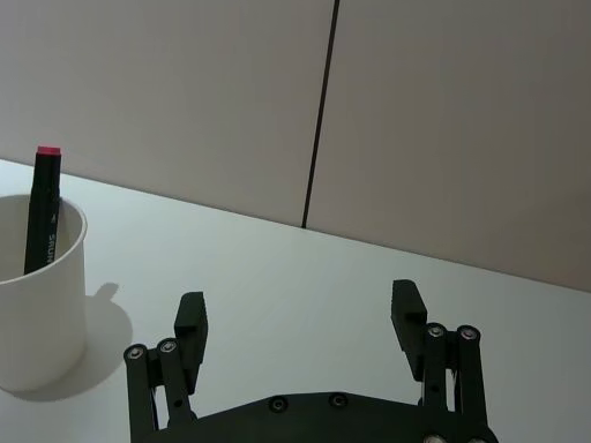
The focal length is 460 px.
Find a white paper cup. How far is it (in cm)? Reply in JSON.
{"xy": [22, 322], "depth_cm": 26.6}
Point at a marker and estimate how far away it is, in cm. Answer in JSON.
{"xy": [45, 182], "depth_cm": 30.2}
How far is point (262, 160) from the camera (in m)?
0.47
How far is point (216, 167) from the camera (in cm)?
49.4
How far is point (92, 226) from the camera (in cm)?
47.1
